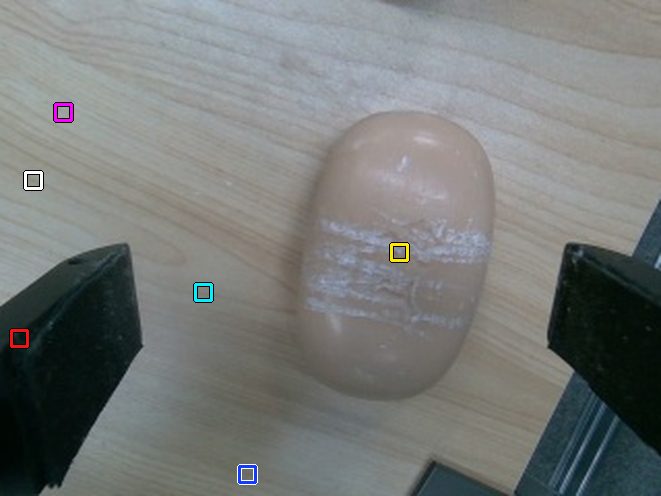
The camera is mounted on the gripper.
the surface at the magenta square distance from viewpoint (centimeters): 14
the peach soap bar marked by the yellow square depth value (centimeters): 13
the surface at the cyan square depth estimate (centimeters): 15
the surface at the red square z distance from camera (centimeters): 6
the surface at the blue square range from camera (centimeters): 16
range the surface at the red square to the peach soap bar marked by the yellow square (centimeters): 9
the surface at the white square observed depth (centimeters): 14
